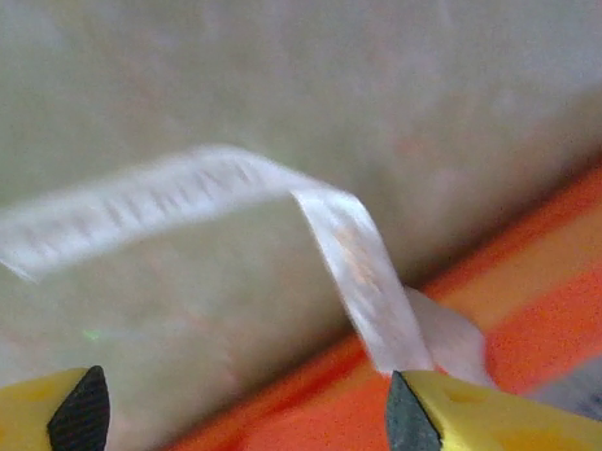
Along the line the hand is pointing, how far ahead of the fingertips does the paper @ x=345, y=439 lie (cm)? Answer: The forward offset of the paper @ x=345, y=439 from the gripper's fingertips along the gripper's axis is 13.4 cm.
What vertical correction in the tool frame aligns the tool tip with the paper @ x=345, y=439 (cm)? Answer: The TCP, moving up or down in the gripper's frame to center on the paper @ x=345, y=439, needs to go 20.6 cm down.
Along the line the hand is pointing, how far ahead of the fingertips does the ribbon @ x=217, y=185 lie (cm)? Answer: The forward offset of the ribbon @ x=217, y=185 from the gripper's fingertips along the gripper's axis is 10.0 cm.
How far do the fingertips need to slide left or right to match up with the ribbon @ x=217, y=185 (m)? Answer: The lateral move that lines the hand up with the ribbon @ x=217, y=185 is 0.012 m left.
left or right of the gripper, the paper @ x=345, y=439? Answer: The side of the gripper that the paper @ x=345, y=439 is on is the right.
